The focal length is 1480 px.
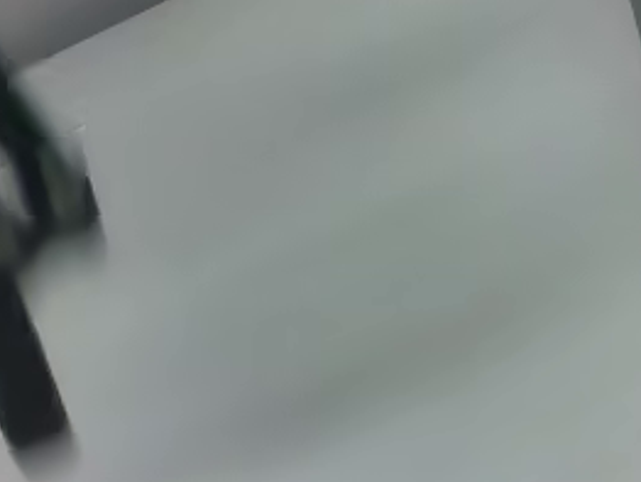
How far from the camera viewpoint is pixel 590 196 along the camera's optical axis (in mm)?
505

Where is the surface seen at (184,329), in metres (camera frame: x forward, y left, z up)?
(0.532, 0.049, -0.032)

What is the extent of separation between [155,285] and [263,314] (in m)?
0.056

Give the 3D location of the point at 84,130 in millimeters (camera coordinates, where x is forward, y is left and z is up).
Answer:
(670, 106, 50)

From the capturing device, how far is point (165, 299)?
1.803 ft

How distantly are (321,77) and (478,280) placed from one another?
16.9 cm

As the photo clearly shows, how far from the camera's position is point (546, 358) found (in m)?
0.453

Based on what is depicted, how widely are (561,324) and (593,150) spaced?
0.288 feet

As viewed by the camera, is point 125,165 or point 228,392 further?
point 125,165

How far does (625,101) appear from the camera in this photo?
0.540 metres

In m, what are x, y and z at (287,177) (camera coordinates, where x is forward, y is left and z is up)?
(0.581, 0.013, 0.025)

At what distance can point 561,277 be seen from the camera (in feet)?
1.573

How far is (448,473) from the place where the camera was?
1.417 ft

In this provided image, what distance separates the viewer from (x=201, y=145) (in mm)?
625

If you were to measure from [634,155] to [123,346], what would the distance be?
0.636ft

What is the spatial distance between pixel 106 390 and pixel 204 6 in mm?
263

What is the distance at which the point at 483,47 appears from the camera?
603 millimetres

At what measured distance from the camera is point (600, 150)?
0.523m

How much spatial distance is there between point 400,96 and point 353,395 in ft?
0.545
